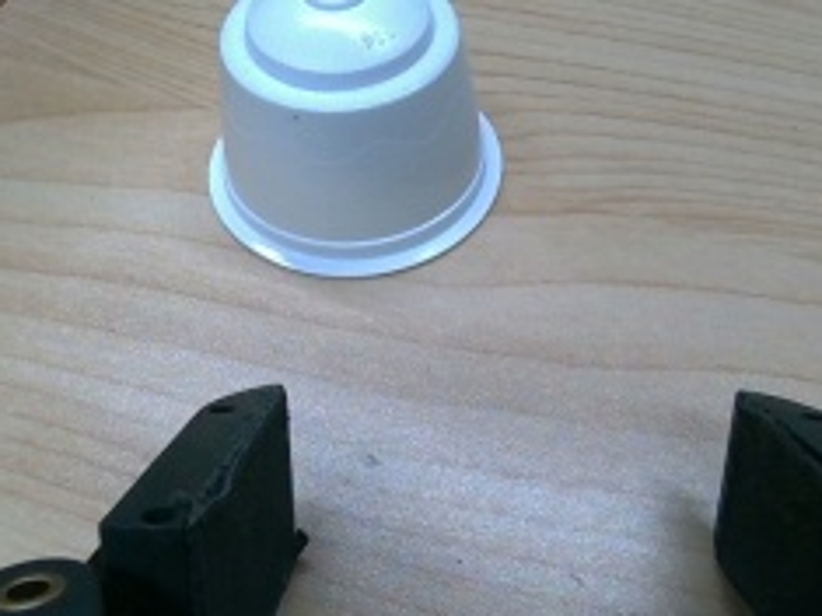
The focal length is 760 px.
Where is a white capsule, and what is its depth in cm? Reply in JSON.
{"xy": [351, 124], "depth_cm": 11.4}
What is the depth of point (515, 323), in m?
0.127
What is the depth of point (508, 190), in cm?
14.2
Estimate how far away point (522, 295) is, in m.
0.130
